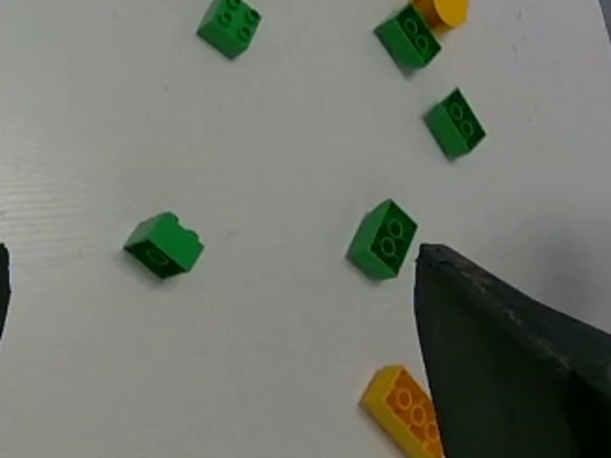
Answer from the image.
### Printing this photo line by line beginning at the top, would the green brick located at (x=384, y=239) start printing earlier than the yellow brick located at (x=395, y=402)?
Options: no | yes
yes

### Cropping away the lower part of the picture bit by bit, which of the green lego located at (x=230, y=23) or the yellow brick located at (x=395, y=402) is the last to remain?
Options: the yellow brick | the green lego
the green lego

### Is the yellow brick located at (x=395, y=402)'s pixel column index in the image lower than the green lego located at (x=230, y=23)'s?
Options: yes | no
no

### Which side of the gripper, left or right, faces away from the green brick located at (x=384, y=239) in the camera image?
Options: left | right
left

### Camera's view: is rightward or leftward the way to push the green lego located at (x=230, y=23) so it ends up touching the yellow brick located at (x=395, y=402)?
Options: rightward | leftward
rightward

